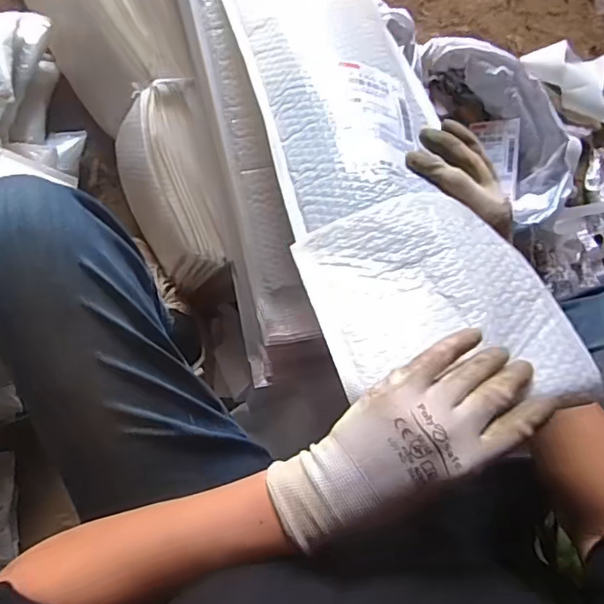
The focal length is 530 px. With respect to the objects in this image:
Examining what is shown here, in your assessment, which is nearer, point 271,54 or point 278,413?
point 271,54

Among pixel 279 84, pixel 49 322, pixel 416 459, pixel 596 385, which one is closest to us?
pixel 416 459

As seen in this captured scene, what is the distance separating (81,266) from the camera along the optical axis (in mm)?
424

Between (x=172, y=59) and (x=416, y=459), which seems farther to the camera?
(x=172, y=59)

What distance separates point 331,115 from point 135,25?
435 millimetres

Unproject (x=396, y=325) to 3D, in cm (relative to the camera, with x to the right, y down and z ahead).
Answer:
(6.6, 1.7, 37.2)

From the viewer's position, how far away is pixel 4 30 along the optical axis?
2.449ft

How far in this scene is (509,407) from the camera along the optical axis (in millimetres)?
313

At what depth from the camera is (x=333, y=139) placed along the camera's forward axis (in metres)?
0.451

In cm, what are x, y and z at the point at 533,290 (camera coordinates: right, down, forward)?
(17.0, -0.8, 39.2)

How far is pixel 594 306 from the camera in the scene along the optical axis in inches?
22.40

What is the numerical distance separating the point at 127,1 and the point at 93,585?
731 mm

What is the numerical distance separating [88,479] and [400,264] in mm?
338

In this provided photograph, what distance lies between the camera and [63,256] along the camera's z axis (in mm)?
415

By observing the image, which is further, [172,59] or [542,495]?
[172,59]

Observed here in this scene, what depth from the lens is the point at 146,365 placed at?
0.467 meters

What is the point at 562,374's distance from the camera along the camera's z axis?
0.351 m

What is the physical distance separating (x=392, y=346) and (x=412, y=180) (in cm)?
14.8

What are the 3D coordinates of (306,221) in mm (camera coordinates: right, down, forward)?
(3, -63, 427)

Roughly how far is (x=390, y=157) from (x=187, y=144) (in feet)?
1.280

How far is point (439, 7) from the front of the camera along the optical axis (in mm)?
1015

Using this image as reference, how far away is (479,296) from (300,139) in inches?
8.06

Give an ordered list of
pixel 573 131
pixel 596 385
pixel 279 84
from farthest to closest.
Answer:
pixel 573 131 > pixel 279 84 > pixel 596 385
